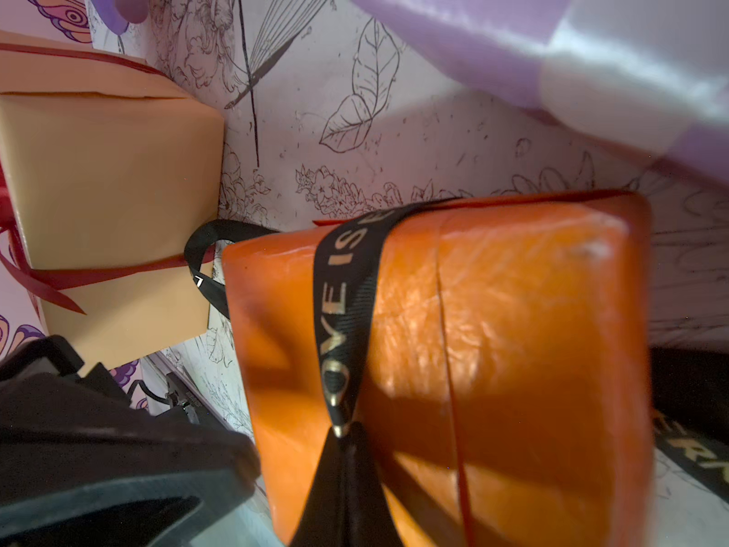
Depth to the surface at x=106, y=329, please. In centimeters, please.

around 25.4 cm

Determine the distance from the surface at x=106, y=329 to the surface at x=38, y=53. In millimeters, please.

around 201 mm

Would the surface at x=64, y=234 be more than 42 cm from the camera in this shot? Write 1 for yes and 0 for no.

0

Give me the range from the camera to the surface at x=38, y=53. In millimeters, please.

around 202 mm

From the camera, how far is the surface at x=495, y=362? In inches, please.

around 2.6 in

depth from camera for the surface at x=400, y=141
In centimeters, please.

around 15.4 cm

